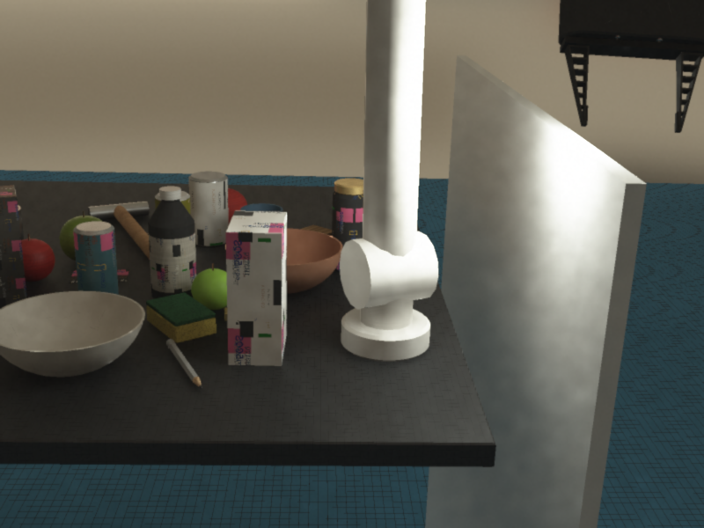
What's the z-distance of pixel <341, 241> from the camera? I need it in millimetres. 1398 mm
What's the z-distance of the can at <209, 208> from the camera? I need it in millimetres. 1496 mm
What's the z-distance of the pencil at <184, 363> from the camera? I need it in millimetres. 1076 mm
